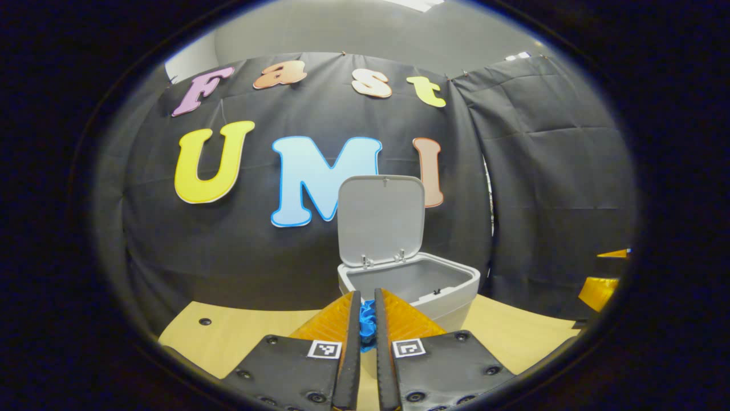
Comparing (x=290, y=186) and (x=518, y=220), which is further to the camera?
(x=518, y=220)

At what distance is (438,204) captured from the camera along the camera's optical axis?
0.766 metres

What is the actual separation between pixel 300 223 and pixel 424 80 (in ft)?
3.610

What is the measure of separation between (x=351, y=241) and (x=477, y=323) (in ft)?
1.674

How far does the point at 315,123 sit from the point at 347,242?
1.698 feet

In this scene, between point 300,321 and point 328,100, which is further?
point 328,100

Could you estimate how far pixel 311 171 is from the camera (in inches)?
22.99

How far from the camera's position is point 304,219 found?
1.900ft

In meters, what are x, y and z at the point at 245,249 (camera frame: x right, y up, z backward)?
(-0.403, -0.146, -0.513)

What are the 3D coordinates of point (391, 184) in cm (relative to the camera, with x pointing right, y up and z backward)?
(6.2, 6.9, -41.0)

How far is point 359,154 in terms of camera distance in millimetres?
638

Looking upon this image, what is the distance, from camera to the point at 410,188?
1.415 feet

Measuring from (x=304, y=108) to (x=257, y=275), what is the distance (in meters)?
0.726

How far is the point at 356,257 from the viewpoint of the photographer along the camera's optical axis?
390mm

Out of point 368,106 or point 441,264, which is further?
point 368,106

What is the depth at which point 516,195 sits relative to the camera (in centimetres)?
68.4

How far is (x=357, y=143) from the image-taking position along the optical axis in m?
0.636

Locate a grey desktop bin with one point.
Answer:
(442, 294)
